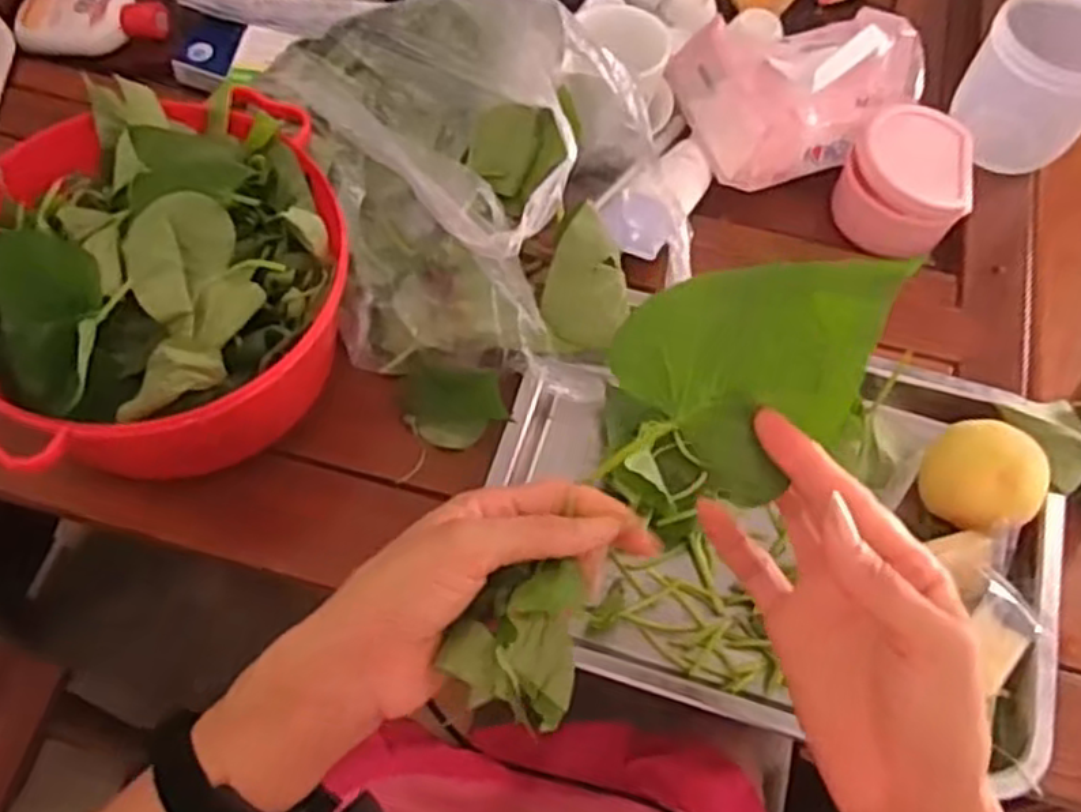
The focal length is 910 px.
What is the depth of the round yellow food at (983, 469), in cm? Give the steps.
Endpoints: (917, 476), (1050, 476)
Actual size ~ 7.4 cm
Size in the image = 1050 - 917 = 133 px
Depth = focal length * actual size / size in the image = 910 * 7.4 / 133 = 50.6 cm
